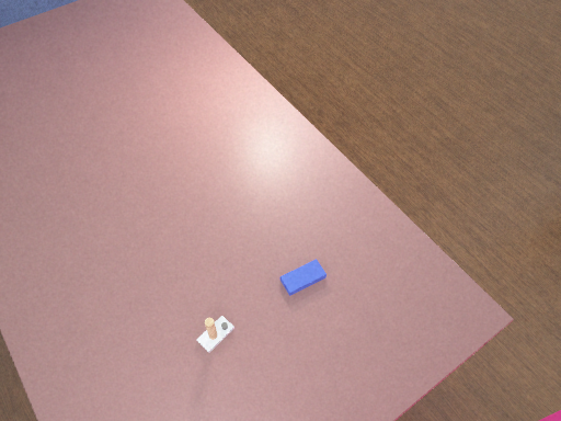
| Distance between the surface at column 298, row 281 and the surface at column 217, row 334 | 19.9 centimeters |
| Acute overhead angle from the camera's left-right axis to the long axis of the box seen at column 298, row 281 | 29° |
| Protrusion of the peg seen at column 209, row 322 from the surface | 7.0 centimeters |
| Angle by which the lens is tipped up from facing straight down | 34° |
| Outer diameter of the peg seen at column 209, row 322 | 1.7 centimeters |
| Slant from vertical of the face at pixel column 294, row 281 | 90° |
